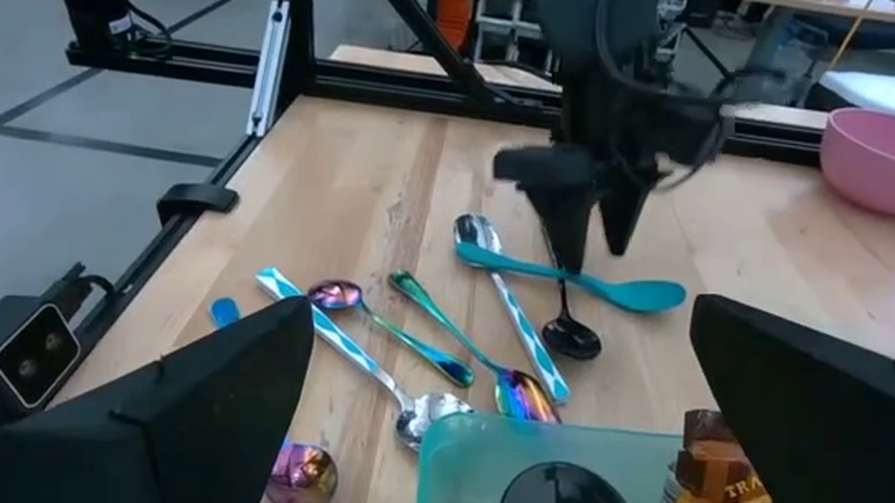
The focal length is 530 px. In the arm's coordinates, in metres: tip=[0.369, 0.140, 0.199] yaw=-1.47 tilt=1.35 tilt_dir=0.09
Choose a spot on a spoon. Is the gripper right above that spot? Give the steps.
Spoon: pixel (521, 399)
Going straight down, the gripper lands: below the image
Error right in the image ≈ 0.042 m
Error up in the image ≈ 0.121 m
Image right, in the arm's axes = (cos(yaw), sin(yaw)) = (cos(-1.47), sin(-1.47)) = (0.101, -0.995)
Image up, in the arm's axes = (-sin(yaw), cos(yaw)) = (0.995, 0.101)
Move = error right × image right + error up × image up = 0.042 × (0.101, -0.995) + 0.121 × (0.995, 0.101) = (0.125, -0.030) m
Goal = tip + move = (0.369, 0.140) + (0.125, -0.030) = (0.494, 0.110) m
Distance to move = √(0.125² + (-0.030)²) = 0.129 m
Lined up (within 0.02 m)? 0.129 ≥ 0.02, so no
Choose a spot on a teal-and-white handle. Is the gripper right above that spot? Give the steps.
Teal-and-white handle: pixel (543, 363)
Going straight down, the gripper lands: below the image
Error right in the image ≈ 0.061 m
Error up in the image ≈ 0.154 m
Image right, in the arm's axes = (cos(yaw), sin(yaw)) = (cos(-1.47), sin(-1.47)) = (0.101, -0.995)
Image up, in the arm's axes = (-sin(yaw), cos(yaw)) = (0.995, 0.101)
Move = error right × image right + error up × image up = 0.061 × (0.101, -0.995) + 0.154 × (0.995, 0.101) = (0.159, -0.045) m
Goal = tip + move = (0.369, 0.140) + (0.159, -0.045) = (0.528, 0.095) m
Distance to move = √(0.159² + (-0.045)²) = 0.165 m
Lined up (within 0.02 m)? 0.165 ≥ 0.02, so no
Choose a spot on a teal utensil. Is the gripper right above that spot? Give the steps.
Teal utensil: pixel (645, 296)
Going straight down, the gripper lands: below the image
Error right in the image ≈ 0.152 m
Error up in the image ≈ 0.229 m
Image right, in the arm's axes = (cos(yaw), sin(yaw)) = (cos(-1.47), sin(-1.47)) = (0.101, -0.995)
Image up, in the arm's axes = (-sin(yaw), cos(yaw)) = (0.995, 0.101)
Move = error right × image right + error up × image up = 0.152 × (0.101, -0.995) + 0.229 × (0.995, 0.101) = (0.243, -0.128) m
Goal = tip + move = (0.369, 0.140) + (0.243, -0.128) = (0.612, 0.012) m
Distance to move = √(0.243² + (-0.128)²) = 0.275 m
Lined up (within 0.02 m)? 0.275 ≥ 0.02, so no
